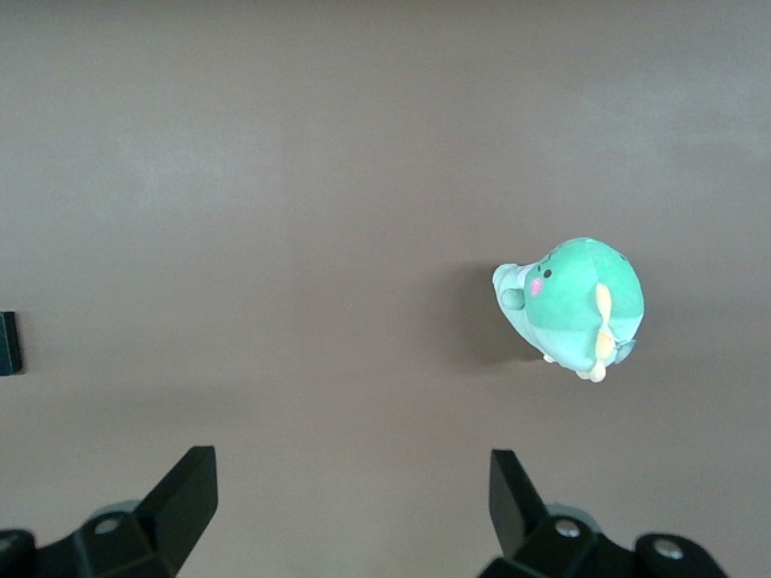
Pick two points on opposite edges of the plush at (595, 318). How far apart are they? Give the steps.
Physical span ≈ 11.3 cm
Endpoints: (538, 261), (629, 352)
Span in the image = √((629 - 538)² + (352 - 261)²) = 129 px
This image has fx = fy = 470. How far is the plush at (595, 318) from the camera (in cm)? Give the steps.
Depth = focal length · physical span / span in the image = 470 · 11.3 / 129 = 41.2 cm
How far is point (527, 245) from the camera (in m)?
0.572
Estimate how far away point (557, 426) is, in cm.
60.7
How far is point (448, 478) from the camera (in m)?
0.623
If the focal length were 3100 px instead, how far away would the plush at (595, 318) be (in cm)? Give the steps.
Depth = focal length · physical span / span in the image = 3100 · 11.3 / 129 = 271.6 cm
